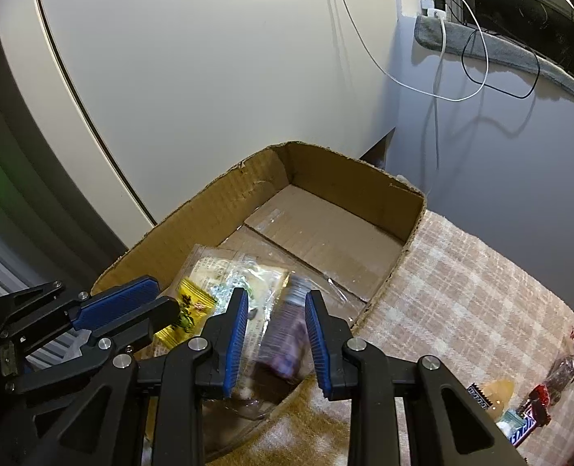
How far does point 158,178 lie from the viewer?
0.231 m

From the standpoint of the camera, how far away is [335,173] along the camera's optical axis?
24.3 cm

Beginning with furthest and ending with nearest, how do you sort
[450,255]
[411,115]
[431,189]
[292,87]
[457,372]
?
[431,189] → [411,115] → [292,87] → [450,255] → [457,372]

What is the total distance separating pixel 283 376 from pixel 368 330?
7.8 centimetres

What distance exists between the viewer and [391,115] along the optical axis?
55.5cm

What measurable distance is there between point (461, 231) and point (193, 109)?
30.6 centimetres

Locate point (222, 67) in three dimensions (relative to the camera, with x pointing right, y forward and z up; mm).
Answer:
(-65, 217, 175)

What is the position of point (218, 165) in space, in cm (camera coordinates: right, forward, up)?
(-8.0, 28.2, 8.0)

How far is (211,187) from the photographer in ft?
0.751

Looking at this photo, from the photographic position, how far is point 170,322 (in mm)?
124

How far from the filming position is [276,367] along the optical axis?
0.469 feet

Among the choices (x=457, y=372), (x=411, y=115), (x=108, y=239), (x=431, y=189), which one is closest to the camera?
(x=457, y=372)

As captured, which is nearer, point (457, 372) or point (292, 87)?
point (457, 372)

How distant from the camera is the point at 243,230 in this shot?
0.865 ft

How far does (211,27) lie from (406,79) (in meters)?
0.515

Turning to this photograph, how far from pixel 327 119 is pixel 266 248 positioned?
265 millimetres

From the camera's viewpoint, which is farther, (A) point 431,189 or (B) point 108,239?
(A) point 431,189

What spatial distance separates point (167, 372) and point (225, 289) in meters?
0.111

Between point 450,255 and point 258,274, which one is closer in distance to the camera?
point 258,274

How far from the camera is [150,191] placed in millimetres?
230

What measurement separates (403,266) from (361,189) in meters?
0.082

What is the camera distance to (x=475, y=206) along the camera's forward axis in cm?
55.7

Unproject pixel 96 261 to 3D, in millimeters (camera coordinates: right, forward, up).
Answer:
(-316, 328, -48)
